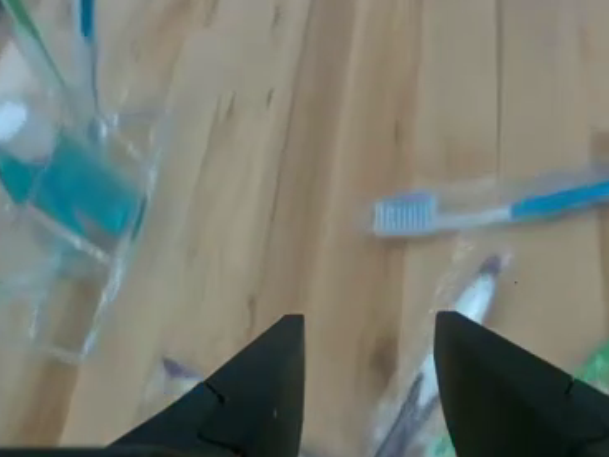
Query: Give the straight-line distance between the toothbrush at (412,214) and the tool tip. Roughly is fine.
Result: approx 16 centimetres
